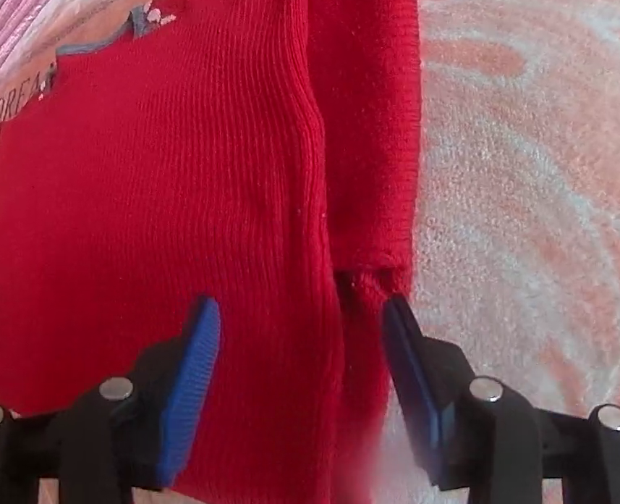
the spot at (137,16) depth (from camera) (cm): 25.8
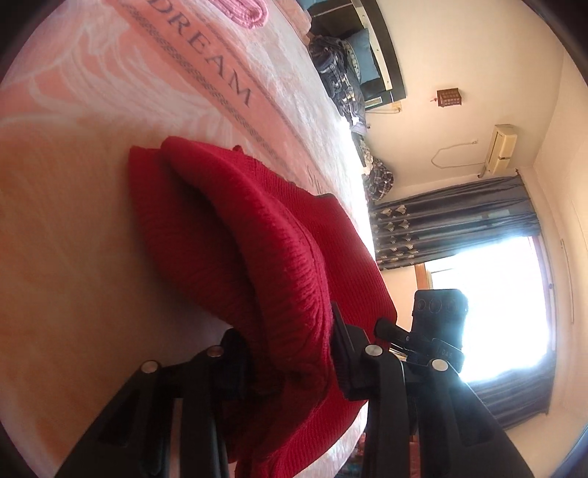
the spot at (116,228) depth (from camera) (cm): 8.9
